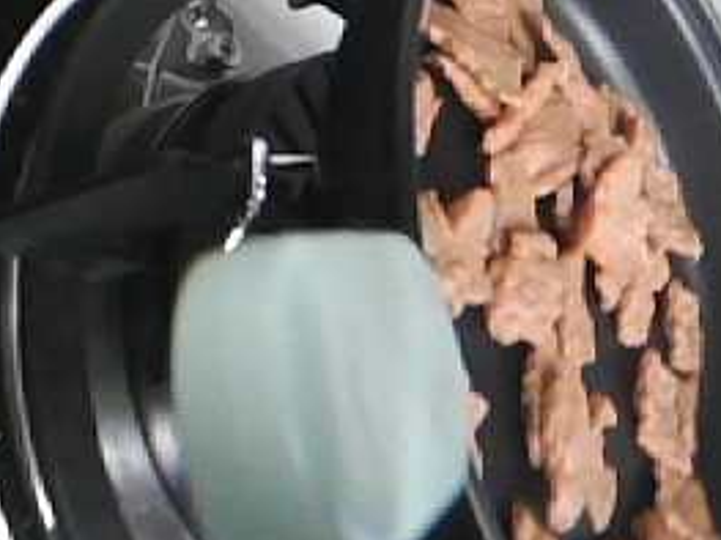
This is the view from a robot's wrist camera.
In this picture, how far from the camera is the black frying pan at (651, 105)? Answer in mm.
Maybe 320 mm.
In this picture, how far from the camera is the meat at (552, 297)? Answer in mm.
Maybe 253 mm.
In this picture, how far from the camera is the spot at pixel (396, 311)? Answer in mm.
Maybe 141 mm.
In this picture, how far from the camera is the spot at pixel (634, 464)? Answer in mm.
Maybe 279 mm.
